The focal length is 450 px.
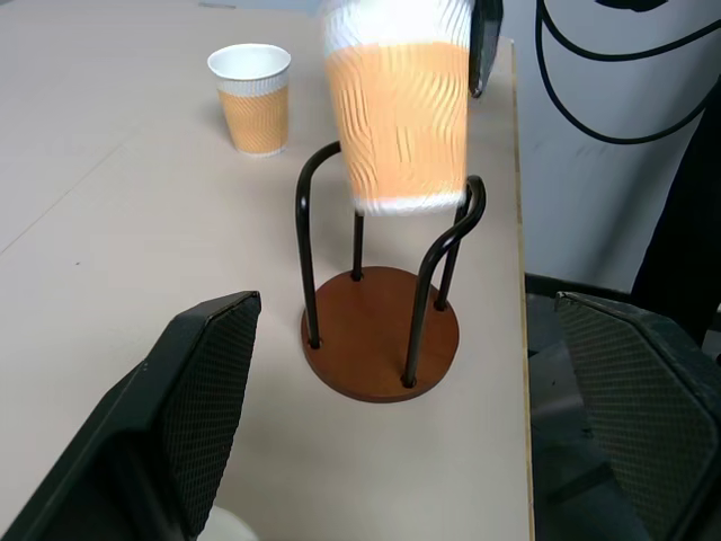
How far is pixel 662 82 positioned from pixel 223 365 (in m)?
0.965

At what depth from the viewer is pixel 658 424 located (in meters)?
0.069

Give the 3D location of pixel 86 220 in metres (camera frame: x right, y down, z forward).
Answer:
(-0.223, -0.042, 0.360)

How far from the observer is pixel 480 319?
306 millimetres

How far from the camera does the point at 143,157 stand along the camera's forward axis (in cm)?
41.8

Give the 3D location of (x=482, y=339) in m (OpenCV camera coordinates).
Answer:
(0.082, 0.045, 0.295)

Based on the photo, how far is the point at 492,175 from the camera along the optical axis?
1.346 ft

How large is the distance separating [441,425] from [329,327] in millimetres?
91

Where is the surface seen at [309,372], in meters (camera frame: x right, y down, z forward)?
(-0.031, 0.062, 0.276)

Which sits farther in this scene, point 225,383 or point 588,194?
point 588,194

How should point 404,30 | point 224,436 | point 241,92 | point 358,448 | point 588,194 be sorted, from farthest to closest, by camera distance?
point 588,194, point 241,92, point 358,448, point 404,30, point 224,436

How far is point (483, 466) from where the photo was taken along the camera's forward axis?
0.245 m

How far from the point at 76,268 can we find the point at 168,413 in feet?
1.058

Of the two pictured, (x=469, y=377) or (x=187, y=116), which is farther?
(x=187, y=116)

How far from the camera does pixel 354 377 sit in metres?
0.266

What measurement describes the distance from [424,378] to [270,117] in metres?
0.266

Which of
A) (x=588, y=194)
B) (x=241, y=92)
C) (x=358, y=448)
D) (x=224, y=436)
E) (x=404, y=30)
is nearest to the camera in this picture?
(x=224, y=436)

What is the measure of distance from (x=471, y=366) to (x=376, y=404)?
6.6 centimetres

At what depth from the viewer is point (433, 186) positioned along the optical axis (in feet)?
0.593

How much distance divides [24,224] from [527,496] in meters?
0.413

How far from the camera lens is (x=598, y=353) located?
0.087 m

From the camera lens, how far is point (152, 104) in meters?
0.481
